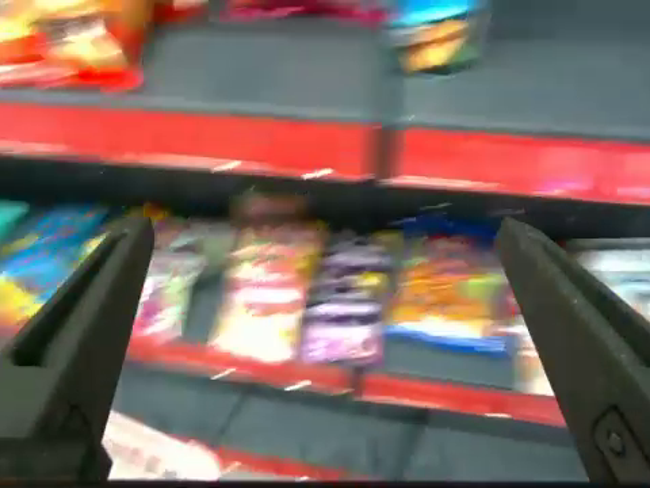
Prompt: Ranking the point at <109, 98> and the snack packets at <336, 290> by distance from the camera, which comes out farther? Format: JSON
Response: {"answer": "snack packets at <336, 290>"}

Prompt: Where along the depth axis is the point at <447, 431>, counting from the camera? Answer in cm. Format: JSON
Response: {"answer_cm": 98.9}

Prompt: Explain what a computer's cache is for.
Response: A cache keeps frequently used data close at hand so it can be accessed faster.

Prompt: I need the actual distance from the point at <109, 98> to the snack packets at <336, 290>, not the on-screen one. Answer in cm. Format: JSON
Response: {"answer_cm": 44.0}

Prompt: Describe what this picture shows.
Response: A blurry view between two dark gripper fingers shows colorful packets on dark shelves with red front edges.

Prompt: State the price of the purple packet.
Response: Can't tell from the photo.

